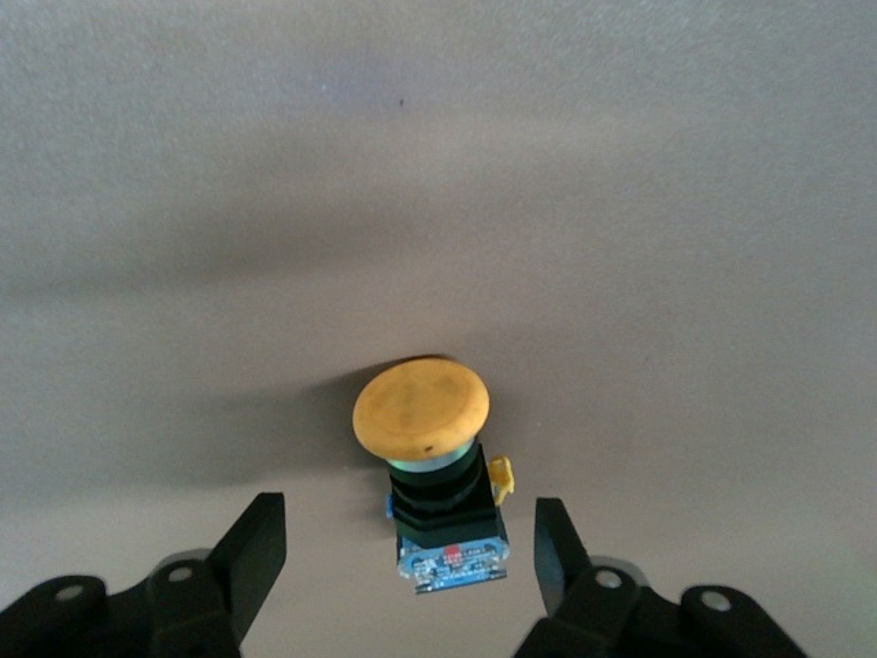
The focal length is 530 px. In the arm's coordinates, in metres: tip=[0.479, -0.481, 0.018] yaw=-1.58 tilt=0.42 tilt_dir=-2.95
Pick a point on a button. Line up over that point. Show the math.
Button: at (432, 480)
Where the gripper would land: (409, 535)
Gap right in the picture ≈ 0.008 m
Gap up in the picture ≈ 0.026 m
Picture right, in the arm's axes = (cos(yaw), sin(yaw)) = (cos(-1.58), sin(-1.58)) = (-0.009, -1.000)
Picture up, in the arm's axes = (-sin(yaw), cos(yaw)) = (1.000, -0.009)
Move = gap right · picture right + gap up · picture up = 0.008 · (-0.009, -1.000) + 0.026 · (1.000, -0.009) = (0.026, -0.008) m
New position = tip + move = (0.479, -0.481) + (0.026, -0.008) = (0.505, -0.489) m
Length of the move = √(0.026² + (-0.008)²) = 0.027 m
Already lined up (within 0.02 m)? 0.027 ≥ 0.02, so no
